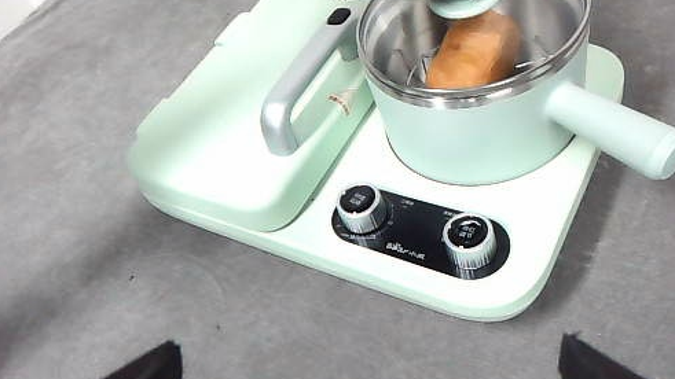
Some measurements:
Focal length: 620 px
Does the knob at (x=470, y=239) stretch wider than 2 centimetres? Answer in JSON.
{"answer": true}
